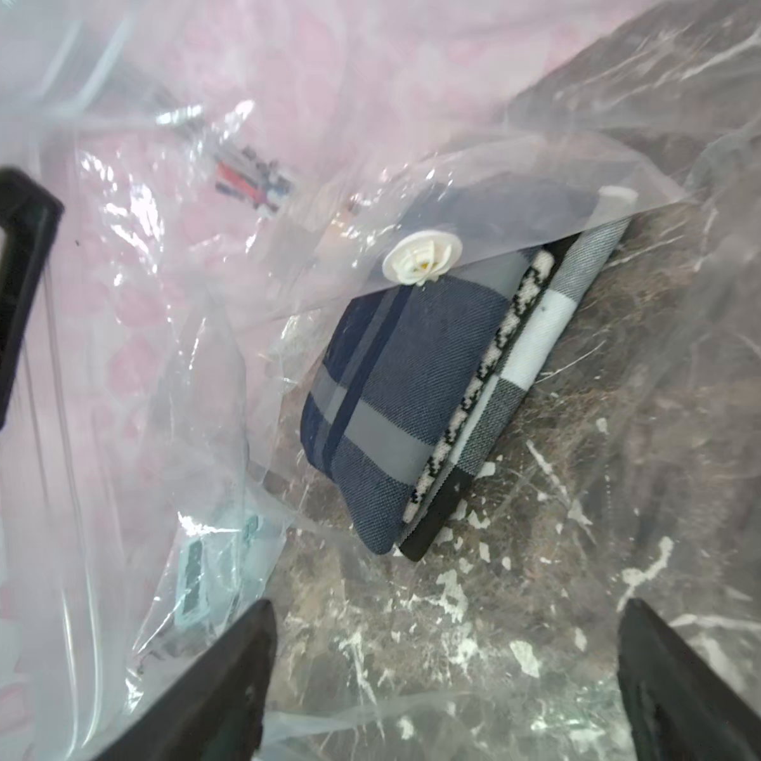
* **the folded blue plaid blanket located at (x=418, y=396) distance to camera:** 12.4 in.
* **sensor-to-round white valve distance:** 11.4 in.
* **required lateral move for the round white valve:** Left.
* **the folded blue plaid blanket left or right of hand:** Left.
